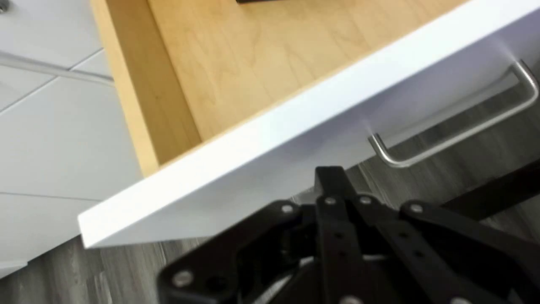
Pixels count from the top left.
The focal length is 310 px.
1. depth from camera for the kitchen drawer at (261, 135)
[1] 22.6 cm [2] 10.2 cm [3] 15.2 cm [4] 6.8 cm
[3] 15.2 cm
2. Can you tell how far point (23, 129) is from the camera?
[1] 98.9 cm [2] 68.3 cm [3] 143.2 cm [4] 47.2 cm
[4] 47.2 cm
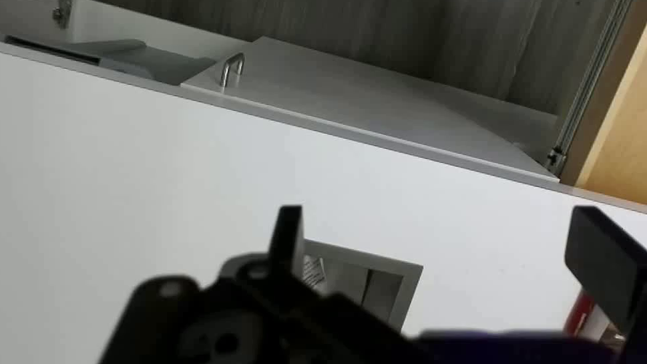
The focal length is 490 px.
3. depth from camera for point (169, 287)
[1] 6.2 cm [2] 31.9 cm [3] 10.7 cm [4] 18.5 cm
[3] 10.7 cm
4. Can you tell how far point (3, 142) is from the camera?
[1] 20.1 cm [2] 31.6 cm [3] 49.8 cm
[3] 49.8 cm
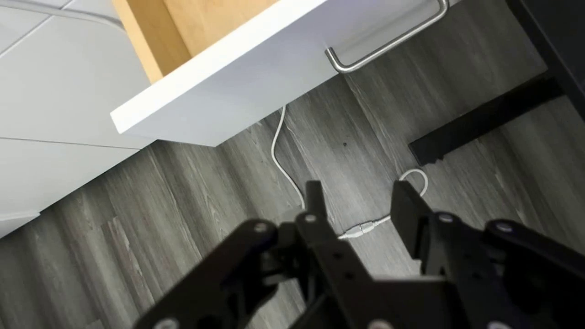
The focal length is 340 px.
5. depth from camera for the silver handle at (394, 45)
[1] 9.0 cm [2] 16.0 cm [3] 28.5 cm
[3] 28.5 cm
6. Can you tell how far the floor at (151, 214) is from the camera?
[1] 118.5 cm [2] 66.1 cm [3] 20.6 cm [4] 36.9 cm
[1] 118.5 cm
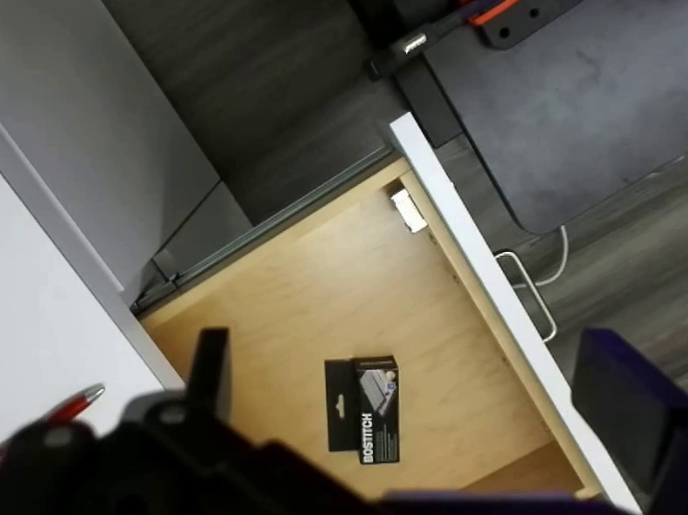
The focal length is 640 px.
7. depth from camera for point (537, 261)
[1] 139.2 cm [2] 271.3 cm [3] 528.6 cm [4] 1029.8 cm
[1] 139.2 cm
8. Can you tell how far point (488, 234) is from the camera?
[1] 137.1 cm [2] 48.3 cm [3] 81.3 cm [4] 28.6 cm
[1] 137.1 cm
